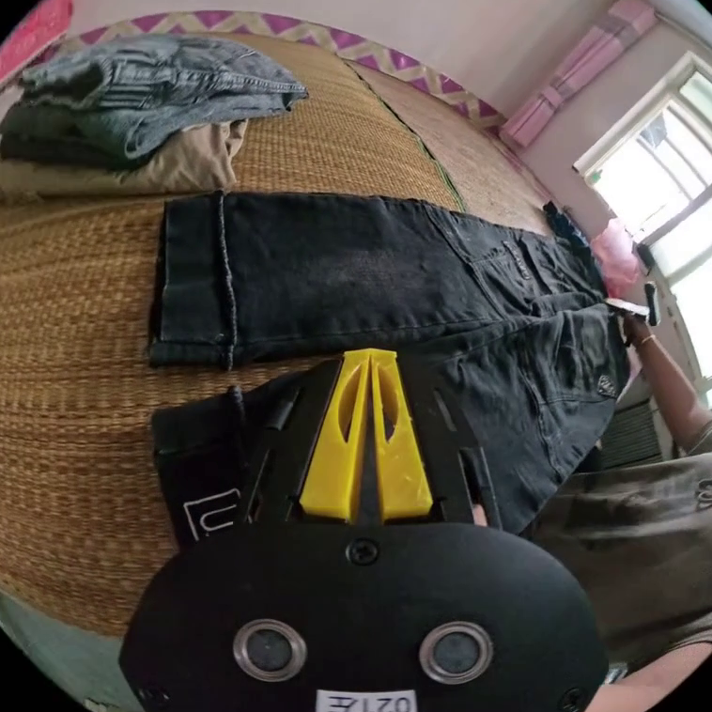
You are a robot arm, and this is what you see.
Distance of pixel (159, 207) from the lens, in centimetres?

approximately 26.9 centimetres

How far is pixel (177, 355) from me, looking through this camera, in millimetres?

approximately 210 millimetres

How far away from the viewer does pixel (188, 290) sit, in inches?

approximately 9.1 inches

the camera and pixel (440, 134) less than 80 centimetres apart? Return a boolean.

false

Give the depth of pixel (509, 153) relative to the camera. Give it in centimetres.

approximately 199.2 centimetres

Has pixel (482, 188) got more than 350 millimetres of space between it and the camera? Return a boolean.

true

